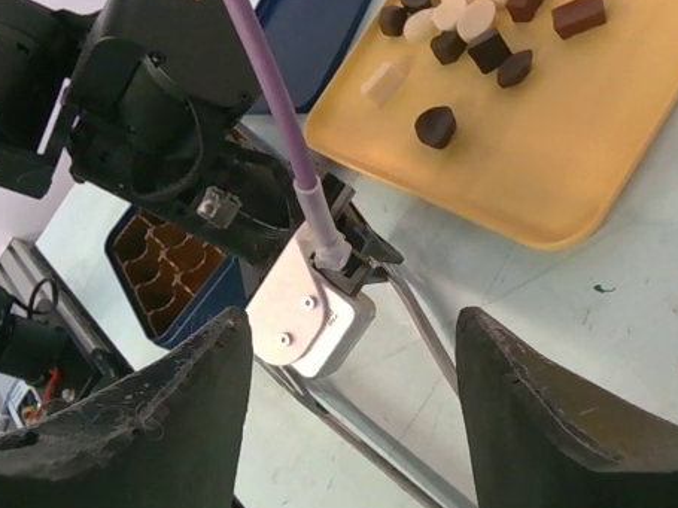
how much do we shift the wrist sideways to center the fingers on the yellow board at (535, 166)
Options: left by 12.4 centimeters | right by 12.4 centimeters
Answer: right by 12.4 centimeters
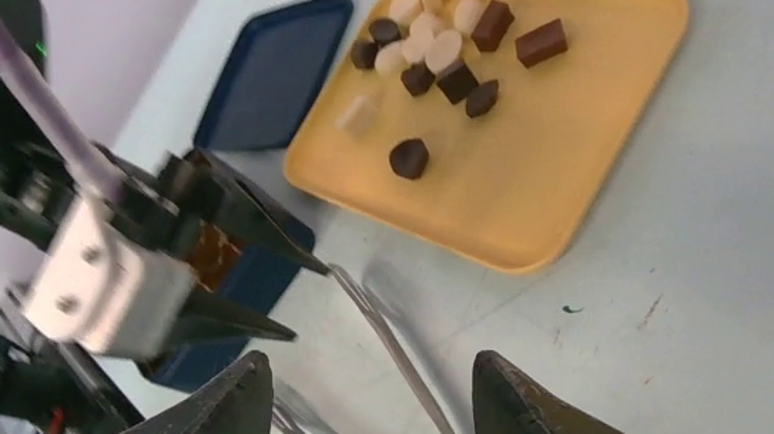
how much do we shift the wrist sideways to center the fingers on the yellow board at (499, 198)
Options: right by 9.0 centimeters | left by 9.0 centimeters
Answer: right by 9.0 centimeters
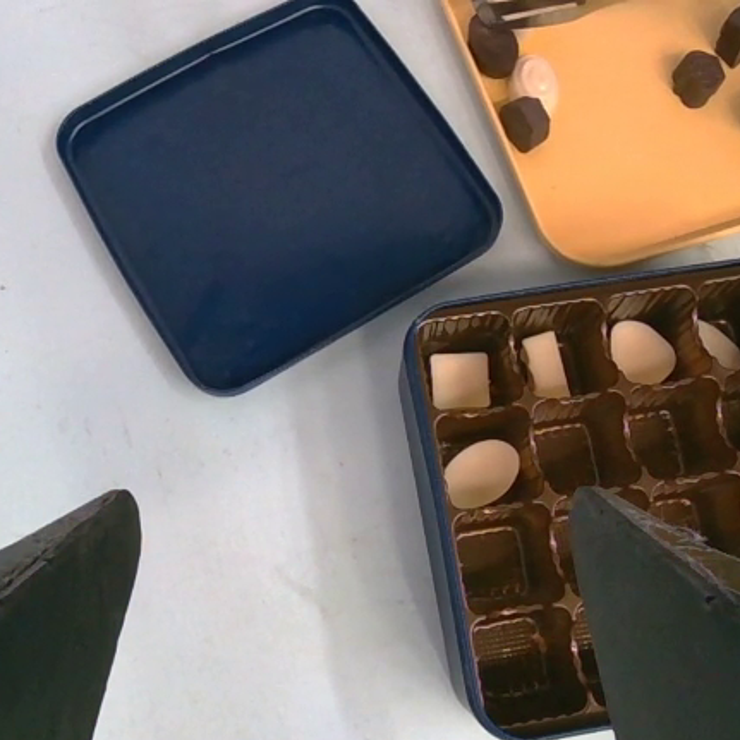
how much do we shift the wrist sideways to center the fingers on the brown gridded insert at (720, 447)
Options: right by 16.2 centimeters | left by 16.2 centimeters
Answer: right by 16.2 centimeters
